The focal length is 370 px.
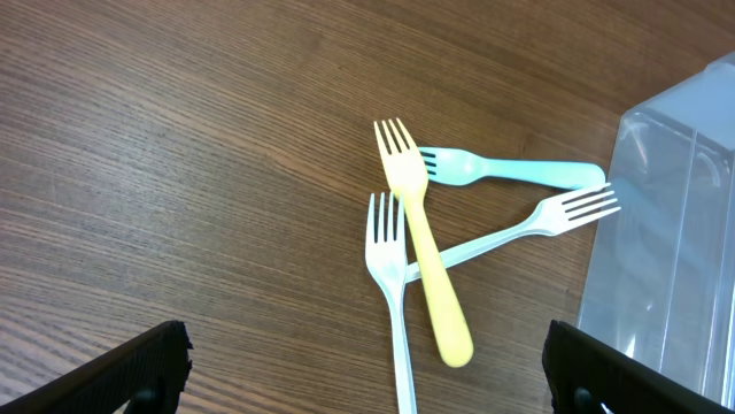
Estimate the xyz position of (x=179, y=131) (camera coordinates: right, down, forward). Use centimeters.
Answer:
(-11.3, -4.6, 22.3)

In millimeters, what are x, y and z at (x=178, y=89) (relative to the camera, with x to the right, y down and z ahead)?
(-117, -73, 228)

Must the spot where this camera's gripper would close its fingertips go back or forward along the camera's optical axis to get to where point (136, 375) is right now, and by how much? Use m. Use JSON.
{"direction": "back", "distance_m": 0.021}

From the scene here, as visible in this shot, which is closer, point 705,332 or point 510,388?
point 510,388

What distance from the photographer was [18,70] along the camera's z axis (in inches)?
8.28

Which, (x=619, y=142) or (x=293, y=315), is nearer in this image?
(x=293, y=315)

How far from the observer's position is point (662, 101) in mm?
264

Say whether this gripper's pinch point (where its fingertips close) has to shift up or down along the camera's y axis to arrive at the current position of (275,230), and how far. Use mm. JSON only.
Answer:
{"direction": "up", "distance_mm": 20}

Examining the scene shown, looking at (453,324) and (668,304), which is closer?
(453,324)

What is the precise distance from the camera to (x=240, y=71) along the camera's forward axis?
238 mm

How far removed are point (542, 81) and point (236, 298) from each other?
10.69 inches

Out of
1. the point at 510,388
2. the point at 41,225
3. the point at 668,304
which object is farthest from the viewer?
the point at 668,304

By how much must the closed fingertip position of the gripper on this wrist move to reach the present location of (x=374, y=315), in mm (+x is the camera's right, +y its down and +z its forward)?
(5, 32, 134)

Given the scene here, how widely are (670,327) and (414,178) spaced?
0.228 meters

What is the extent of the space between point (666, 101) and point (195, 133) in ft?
1.043

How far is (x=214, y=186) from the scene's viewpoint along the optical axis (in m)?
0.222

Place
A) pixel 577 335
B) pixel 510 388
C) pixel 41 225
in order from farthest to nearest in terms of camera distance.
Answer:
pixel 510 388 > pixel 41 225 > pixel 577 335

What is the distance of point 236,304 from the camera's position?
213 millimetres

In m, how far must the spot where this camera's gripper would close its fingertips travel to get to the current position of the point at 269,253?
0.139

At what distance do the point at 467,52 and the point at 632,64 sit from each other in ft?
0.504

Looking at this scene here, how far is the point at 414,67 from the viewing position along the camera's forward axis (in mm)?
267

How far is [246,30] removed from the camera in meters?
0.244

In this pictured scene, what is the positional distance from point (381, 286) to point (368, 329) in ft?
0.088

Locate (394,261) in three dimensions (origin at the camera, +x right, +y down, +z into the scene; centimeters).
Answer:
(1.6, 3.3, 23.2)

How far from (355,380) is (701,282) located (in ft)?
0.913

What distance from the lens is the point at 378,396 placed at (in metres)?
0.221

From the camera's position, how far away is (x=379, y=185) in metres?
0.245
